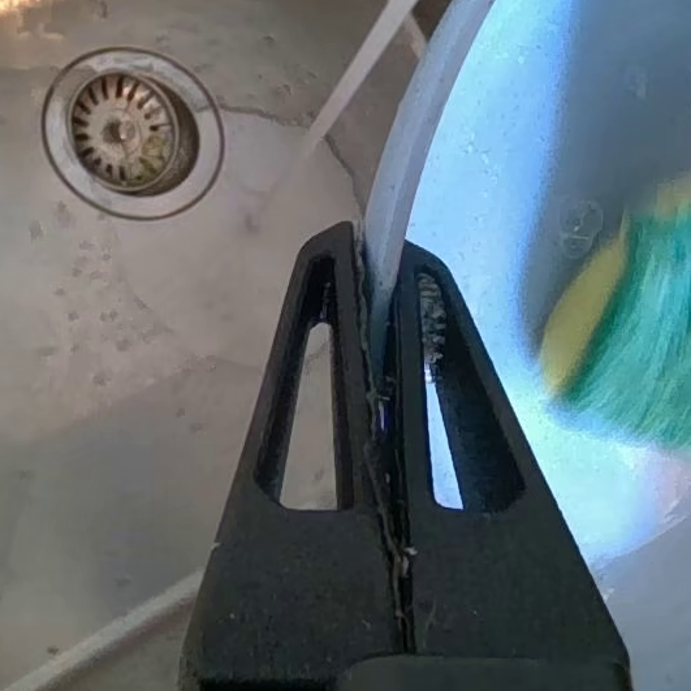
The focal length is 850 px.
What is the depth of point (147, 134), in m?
0.548
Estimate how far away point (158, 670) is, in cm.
43.4
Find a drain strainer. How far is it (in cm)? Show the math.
Position in the image: (130, 121)
Opposite edges: (43, 134), (220, 134)
Span in pixels = 220 - 43 = 177 px
Physical span: about 11.4 cm
Depth = focal length * physical span / span in pixels = 850 * 11.4 / 177 = 54.7 cm
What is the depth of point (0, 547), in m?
0.456
